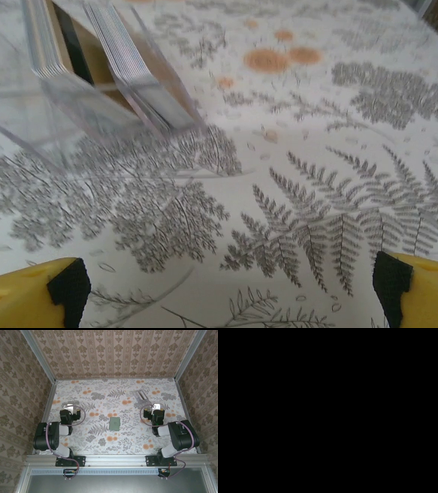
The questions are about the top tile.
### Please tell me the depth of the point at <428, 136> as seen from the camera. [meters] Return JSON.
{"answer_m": 0.216}

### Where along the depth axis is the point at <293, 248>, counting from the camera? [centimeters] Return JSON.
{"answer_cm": 15.6}

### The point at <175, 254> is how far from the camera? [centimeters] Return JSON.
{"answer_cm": 15.0}

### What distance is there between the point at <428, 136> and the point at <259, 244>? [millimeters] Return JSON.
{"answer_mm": 164}

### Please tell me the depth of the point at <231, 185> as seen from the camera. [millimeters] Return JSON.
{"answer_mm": 179}

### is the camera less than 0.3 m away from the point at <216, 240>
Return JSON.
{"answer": true}

